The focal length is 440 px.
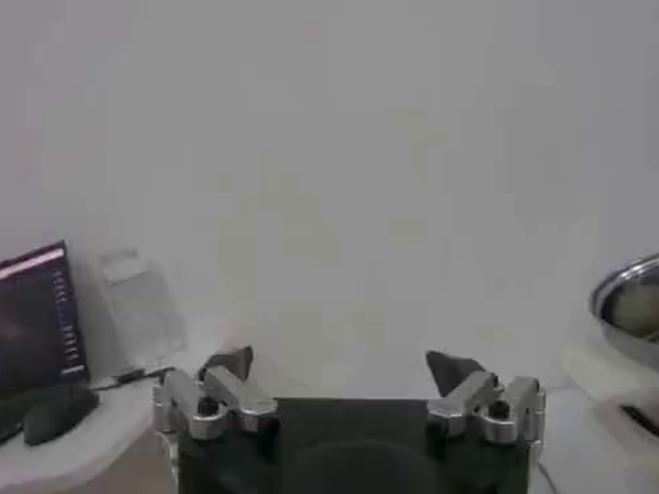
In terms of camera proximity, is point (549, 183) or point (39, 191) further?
point (39, 191)

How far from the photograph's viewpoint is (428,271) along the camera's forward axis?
68.6 cm

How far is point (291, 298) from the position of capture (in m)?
0.739

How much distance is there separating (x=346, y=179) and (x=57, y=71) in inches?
21.77

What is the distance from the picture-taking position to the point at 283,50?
676mm

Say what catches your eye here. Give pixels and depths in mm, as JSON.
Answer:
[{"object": "laptop", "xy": [0, 329], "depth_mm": 814}]

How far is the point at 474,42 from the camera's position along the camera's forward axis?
2.015 feet

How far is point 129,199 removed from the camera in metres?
0.769

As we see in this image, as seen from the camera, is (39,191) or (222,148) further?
(39,191)

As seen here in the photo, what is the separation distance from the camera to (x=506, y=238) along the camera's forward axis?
0.653 metres

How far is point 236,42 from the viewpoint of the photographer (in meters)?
0.690

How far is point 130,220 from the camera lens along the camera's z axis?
0.775 m

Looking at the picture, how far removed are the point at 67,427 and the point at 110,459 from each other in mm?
147

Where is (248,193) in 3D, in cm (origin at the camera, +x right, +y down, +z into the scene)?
(-13.3, -8.7, 72.5)

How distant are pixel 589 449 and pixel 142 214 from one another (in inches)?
29.28

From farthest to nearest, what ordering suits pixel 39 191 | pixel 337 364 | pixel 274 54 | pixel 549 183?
pixel 39 191, pixel 337 364, pixel 274 54, pixel 549 183

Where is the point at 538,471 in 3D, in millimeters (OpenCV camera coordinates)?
(246, 264, 522)

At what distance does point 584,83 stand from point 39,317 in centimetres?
95.4
